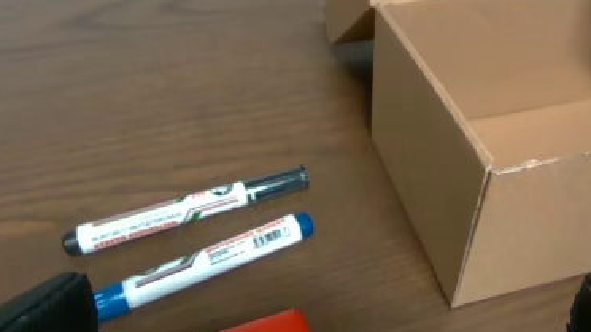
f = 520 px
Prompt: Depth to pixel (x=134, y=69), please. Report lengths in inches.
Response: Estimated at 16.7 in.

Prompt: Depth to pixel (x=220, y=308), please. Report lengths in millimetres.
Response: Estimated at 269 mm.

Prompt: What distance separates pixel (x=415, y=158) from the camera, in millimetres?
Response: That's 270 mm.

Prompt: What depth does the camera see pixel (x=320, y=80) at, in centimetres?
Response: That's 40.1 cm.

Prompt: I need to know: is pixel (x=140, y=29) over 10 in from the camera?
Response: yes

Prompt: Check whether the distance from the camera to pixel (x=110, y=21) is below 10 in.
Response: no

